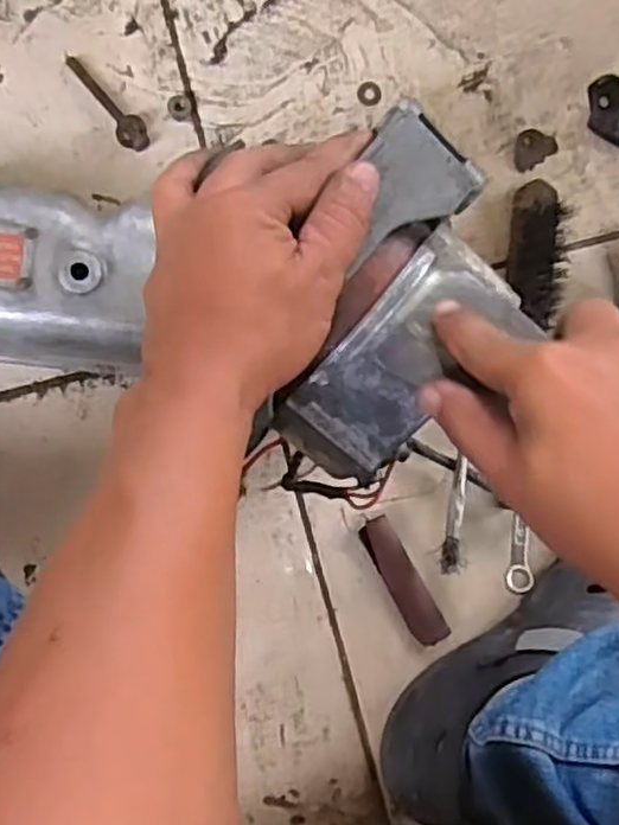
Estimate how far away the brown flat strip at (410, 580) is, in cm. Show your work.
Endpoints: (367, 519), (437, 644)
Physical size ≈ 10.4 cm
Apparent size = √((437 − 367)² + (644 − 519)²) = 143 px
Focal length ≈ 800 px
Distance from the camera = focal length × physical size ÷ apparent size = 800 × 10.4 ÷ 143 = 58.2 cm
